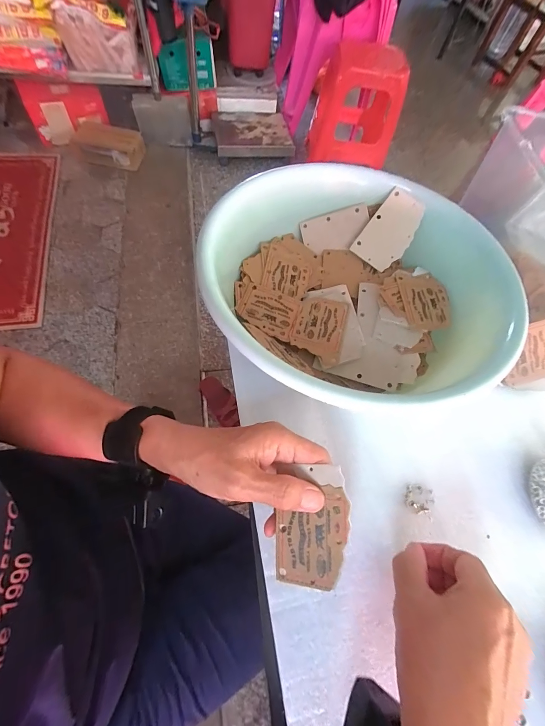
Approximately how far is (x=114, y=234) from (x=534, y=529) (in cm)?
157.2

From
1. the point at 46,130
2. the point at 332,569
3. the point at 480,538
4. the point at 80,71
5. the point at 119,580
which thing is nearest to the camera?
the point at 332,569

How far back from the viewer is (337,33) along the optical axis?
1.405 metres

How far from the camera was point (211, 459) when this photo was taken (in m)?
0.223

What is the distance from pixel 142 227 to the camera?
1.513 metres

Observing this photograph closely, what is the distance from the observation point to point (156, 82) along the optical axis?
1482 millimetres

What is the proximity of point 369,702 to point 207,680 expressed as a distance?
249 millimetres

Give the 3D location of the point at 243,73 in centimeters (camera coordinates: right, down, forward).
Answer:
(-15.3, -150.5, 158.5)

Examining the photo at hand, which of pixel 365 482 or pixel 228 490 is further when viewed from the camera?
pixel 365 482

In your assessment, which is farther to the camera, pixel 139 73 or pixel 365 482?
pixel 139 73

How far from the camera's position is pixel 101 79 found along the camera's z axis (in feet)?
4.686

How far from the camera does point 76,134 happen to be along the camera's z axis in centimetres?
155.4

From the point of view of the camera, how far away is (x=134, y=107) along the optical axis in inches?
56.55

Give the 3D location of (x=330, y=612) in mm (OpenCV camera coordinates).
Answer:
(47, 201, 245)

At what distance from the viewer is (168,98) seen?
1.512m

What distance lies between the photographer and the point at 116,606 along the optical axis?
299 mm

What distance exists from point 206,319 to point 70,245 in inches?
27.34

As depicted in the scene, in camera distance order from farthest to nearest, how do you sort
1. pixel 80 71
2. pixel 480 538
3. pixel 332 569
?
1. pixel 80 71
2. pixel 480 538
3. pixel 332 569

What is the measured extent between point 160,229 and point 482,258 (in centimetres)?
144.5

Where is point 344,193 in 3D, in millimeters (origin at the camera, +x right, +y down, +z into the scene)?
(88, -208, 373)

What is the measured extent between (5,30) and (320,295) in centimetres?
189.2

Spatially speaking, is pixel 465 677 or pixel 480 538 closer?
pixel 465 677

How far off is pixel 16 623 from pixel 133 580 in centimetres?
13.5
